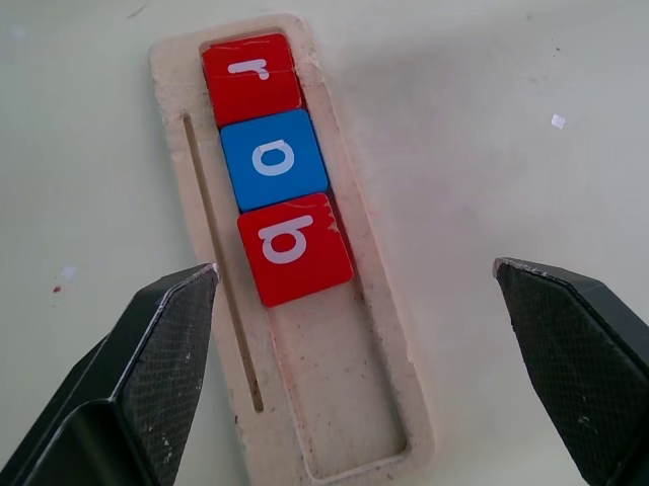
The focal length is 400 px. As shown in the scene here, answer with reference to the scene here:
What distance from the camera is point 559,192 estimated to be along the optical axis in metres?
0.144

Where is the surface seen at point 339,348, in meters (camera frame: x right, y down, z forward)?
(0.007, 0.034, 0.130)

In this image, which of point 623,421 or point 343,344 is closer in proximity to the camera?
point 623,421

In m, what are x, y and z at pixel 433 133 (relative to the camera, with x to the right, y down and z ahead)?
(0.042, -0.040, 0.146)

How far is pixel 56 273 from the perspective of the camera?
13.5 centimetres

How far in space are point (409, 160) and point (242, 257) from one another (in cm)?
6.8

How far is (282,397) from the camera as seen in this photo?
12.6 centimetres

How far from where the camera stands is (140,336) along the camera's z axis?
0.064 metres

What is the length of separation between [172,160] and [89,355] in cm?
9.1

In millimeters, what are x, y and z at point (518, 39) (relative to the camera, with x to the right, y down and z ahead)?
(78, -79, 155)

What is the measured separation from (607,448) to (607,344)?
17 mm

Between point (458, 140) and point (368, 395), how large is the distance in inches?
3.75

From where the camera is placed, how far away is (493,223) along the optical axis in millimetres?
141

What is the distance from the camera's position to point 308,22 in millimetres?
150

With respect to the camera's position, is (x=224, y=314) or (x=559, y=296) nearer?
(x=559, y=296)

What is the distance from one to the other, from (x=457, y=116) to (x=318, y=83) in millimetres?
53

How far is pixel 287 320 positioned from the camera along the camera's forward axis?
0.427 feet

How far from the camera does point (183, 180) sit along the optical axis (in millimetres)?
138

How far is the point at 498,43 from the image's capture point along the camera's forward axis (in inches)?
6.07

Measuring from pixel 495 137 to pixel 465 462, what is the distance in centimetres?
11.2

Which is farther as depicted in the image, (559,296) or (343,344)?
(343,344)
